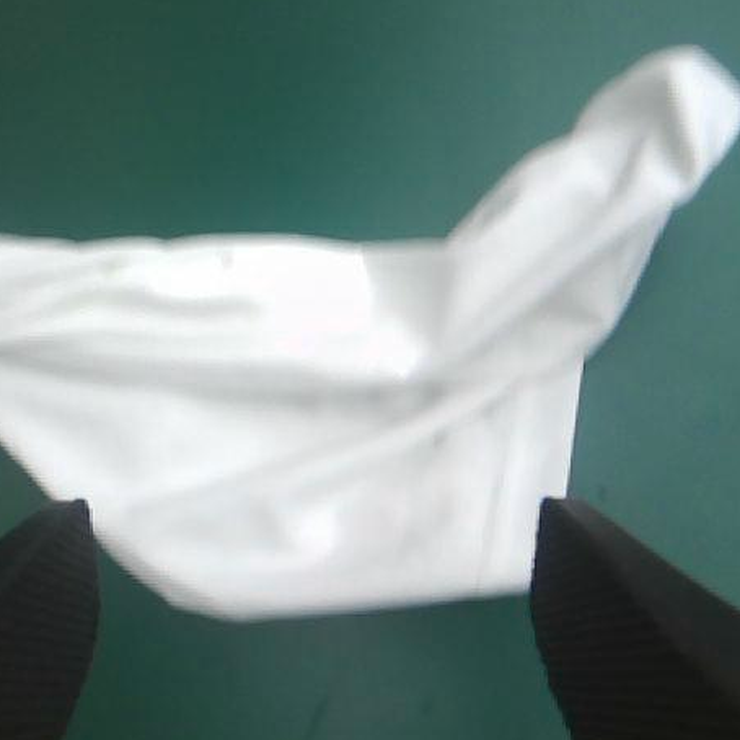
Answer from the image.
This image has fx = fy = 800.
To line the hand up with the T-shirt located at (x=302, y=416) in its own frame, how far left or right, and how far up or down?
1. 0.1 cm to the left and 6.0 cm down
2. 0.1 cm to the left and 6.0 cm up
1.
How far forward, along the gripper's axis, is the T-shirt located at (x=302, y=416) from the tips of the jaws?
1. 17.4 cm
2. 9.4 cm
1.
